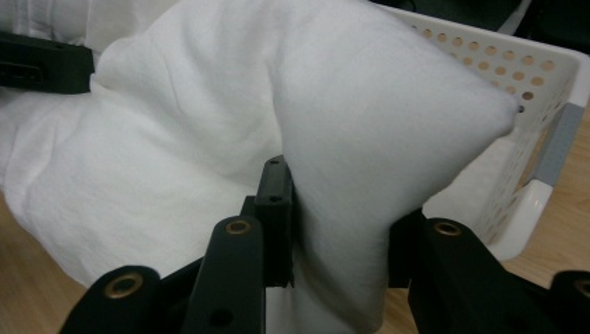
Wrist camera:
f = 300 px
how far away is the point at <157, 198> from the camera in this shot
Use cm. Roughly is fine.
It's 11 cm away.
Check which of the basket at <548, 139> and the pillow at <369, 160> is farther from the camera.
That's the basket.
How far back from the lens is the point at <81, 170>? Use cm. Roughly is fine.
I'd estimate 12 cm.
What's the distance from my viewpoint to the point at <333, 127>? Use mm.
It's roughly 75 mm from the lens.
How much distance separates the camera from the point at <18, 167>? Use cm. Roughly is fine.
15 cm or so.
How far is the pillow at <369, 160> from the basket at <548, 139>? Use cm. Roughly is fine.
Around 19 cm.
